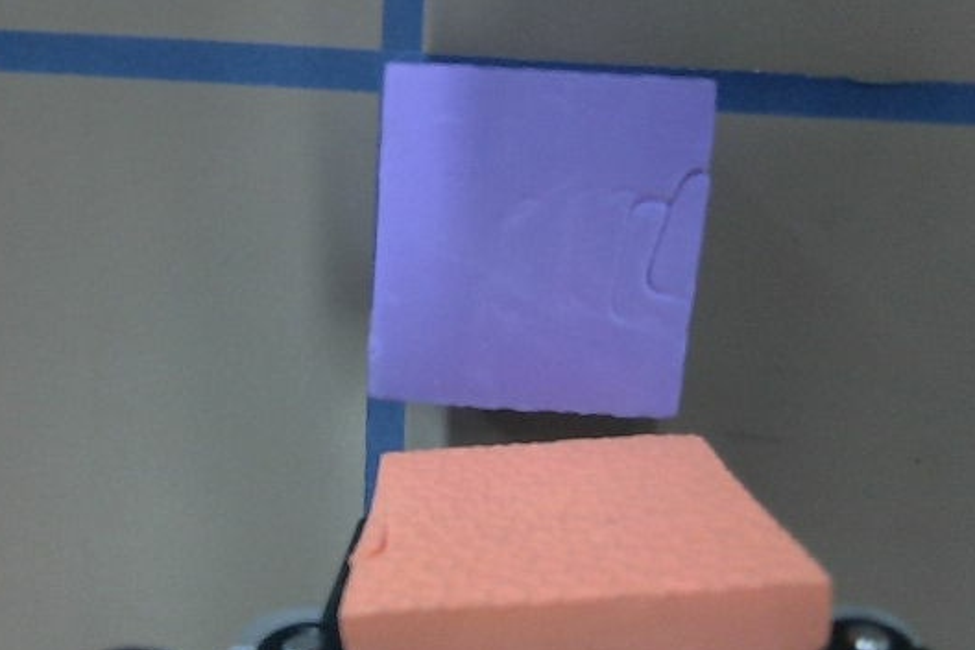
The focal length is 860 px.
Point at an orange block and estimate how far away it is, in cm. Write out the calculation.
Location: (575, 617)
Endpoints: (340, 614), (830, 614)
Apparent size = 830 − 340 = 490 px
Physical size ≈ 6.1 cm
Distance = focal length × physical size ÷ apparent size = 860 × 6.1 ÷ 490 = 10.7 cm
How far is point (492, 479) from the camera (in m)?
0.141
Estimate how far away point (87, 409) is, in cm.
22.2
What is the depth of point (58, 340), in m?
0.221
